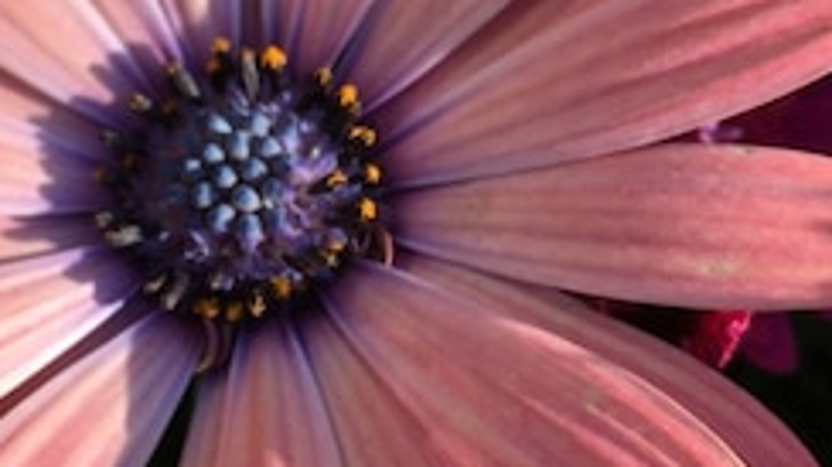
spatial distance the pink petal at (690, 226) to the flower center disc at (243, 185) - 3.2 centimeters
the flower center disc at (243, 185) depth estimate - 18.6 centimeters
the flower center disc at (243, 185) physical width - 1.4 centimeters
